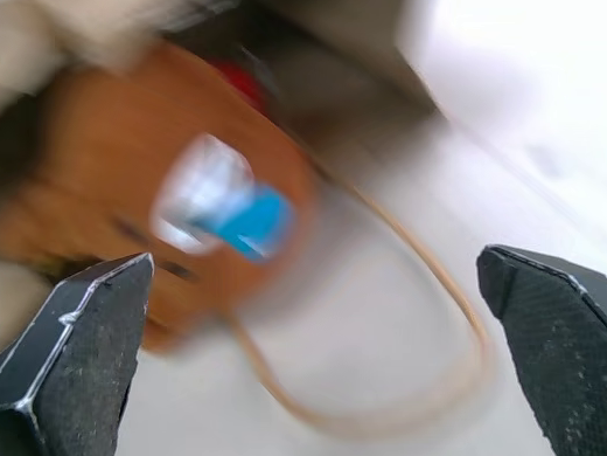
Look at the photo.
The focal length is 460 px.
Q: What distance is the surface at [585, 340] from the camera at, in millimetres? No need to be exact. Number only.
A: 72
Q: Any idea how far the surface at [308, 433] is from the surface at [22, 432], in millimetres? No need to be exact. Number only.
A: 105
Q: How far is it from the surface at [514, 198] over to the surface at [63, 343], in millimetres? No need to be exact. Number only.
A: 180
